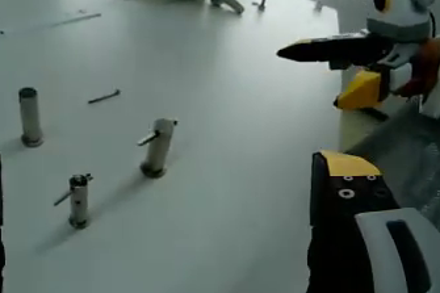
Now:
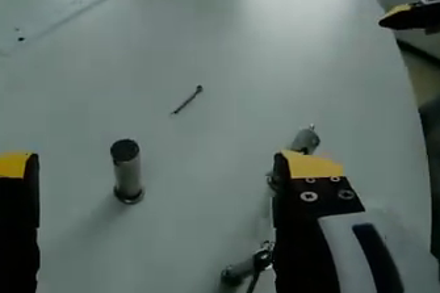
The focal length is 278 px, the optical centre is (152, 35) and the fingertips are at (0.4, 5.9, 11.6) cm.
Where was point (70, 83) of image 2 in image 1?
[25, 69]
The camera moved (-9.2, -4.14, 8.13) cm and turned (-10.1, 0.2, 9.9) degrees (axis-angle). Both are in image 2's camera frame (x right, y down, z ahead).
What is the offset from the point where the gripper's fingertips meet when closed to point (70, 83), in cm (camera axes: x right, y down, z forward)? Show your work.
Same point in image 1: (25, 69)
Lens distortion: too large to triangulate
Depth by eye ≈ 31.1 cm
Right of the camera ≈ -9.6 cm
Down from the camera ≈ 5.6 cm
Offset = (right, down, depth) − fingertips = (-9.6, 5.6, 31.1) − (0.4, 5.9, 11.6) = (-10.0, -0.3, 19.5) cm
Would closing now pinch that exact spot? no
